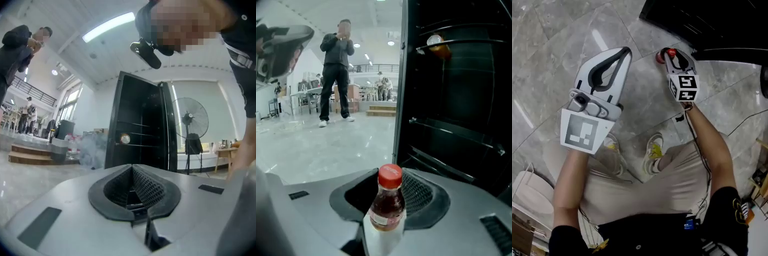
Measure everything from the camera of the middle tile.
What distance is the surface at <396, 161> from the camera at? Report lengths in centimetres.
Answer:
Measured from the camera, the surface at <396, 161> is 33.0 cm away.
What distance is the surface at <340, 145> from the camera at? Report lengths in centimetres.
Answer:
Measured from the camera, the surface at <340, 145> is 59.6 cm away.
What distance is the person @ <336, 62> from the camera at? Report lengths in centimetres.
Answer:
Measured from the camera, the person @ <336, 62> is 84.9 cm away.
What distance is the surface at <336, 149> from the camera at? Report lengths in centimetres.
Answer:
Measured from the camera, the surface at <336, 149> is 54.2 cm away.
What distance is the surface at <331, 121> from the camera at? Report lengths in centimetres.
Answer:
Measured from the camera, the surface at <331, 121> is 132.8 cm away.
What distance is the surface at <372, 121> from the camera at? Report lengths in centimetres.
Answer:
Measured from the camera, the surface at <372, 121> is 135.2 cm away.
